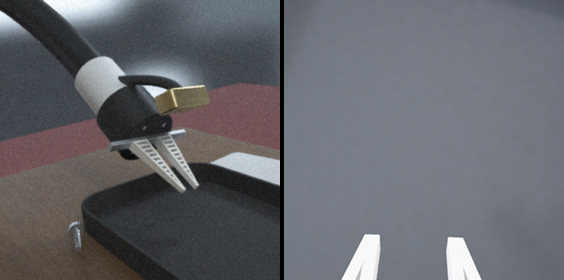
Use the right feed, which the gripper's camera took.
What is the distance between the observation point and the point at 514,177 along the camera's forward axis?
152mm

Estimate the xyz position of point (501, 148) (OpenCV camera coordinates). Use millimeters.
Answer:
(38, 4, 157)

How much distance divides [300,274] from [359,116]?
0.073m

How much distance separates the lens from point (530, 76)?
6.96 inches

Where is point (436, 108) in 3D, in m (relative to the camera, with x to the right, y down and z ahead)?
(0.006, -0.016, 0.159)

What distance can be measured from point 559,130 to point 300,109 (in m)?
0.132

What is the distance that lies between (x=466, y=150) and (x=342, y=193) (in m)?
0.062

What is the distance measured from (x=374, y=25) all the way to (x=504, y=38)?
0.075 m

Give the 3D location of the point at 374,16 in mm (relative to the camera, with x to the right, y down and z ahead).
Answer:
(-28, -70, 176)

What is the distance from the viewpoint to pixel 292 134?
5.59 inches

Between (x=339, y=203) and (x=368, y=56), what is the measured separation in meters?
0.079

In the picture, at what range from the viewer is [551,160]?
0.159 meters

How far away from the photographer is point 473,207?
0.143 metres

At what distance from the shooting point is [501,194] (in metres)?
0.147

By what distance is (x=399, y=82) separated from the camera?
0.531 feet

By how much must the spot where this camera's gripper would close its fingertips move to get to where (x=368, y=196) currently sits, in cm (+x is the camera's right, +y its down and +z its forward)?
(-2.2, -0.5, 4.8)

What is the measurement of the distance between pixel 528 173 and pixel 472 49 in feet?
0.248

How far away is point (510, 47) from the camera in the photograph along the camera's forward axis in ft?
0.600

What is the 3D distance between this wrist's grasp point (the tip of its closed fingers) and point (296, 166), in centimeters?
7.4

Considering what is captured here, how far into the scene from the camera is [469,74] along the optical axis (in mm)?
171
